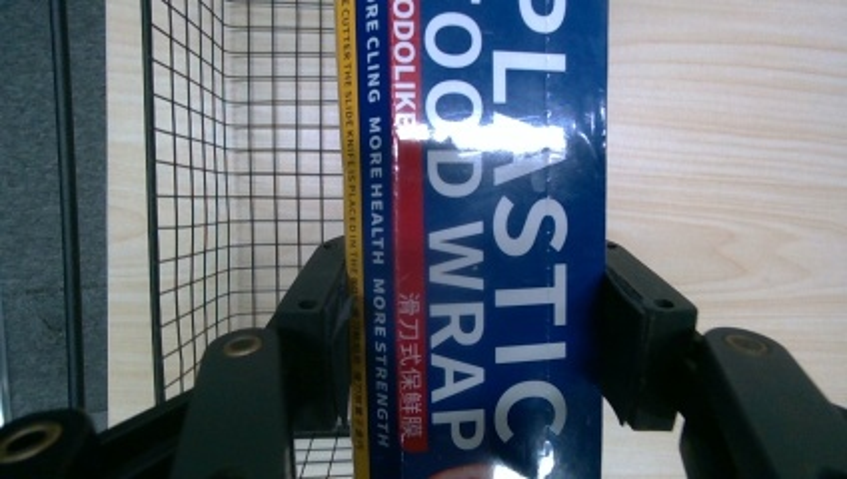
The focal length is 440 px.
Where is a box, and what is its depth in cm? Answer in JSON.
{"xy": [472, 76], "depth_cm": 7.5}
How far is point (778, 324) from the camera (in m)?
0.27
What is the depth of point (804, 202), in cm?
26.4
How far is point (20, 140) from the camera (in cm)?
84.0
